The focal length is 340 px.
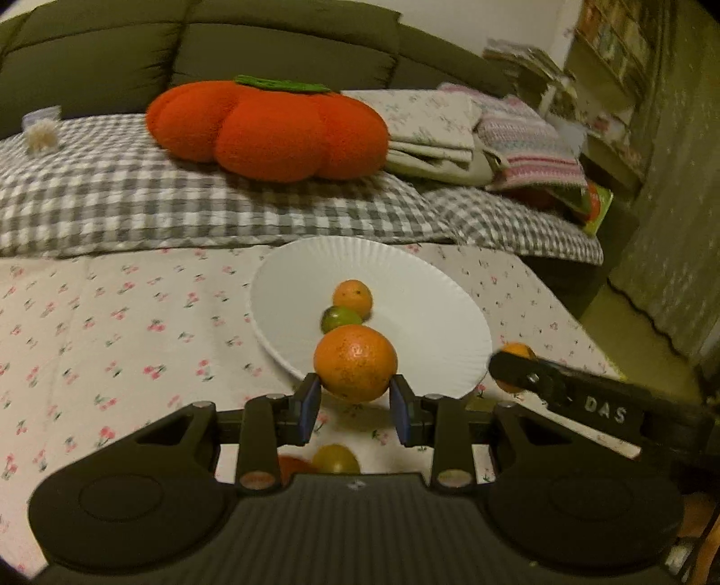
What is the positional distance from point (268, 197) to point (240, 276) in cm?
11.6

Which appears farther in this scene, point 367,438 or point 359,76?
point 359,76

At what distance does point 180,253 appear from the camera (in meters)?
0.316

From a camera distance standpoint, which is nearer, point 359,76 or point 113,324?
point 113,324

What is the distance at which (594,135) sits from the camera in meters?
1.064

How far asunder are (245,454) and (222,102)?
1.261 ft

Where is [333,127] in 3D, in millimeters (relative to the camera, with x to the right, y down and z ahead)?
(-27, -211, 364)

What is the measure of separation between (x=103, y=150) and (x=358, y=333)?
469 mm

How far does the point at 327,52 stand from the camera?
68.9 centimetres

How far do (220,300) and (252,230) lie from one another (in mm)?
103

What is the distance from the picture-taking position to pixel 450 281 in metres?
0.340

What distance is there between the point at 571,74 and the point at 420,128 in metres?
1.287

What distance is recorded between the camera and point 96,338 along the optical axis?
213 millimetres

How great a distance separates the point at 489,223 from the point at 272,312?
0.431m

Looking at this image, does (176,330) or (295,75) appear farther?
(295,75)

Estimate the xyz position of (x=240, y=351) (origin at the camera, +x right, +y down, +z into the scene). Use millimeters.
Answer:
(-90, 38, 250)

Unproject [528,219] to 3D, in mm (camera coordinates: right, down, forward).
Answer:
(355, -171, 609)

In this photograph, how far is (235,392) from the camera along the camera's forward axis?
21.7 cm

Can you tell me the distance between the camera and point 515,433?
0.075 m

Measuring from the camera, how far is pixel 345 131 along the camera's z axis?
37.1 cm

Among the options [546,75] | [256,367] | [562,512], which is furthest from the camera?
[546,75]

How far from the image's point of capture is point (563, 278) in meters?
0.736

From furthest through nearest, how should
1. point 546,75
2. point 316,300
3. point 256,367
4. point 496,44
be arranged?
point 496,44, point 546,75, point 316,300, point 256,367
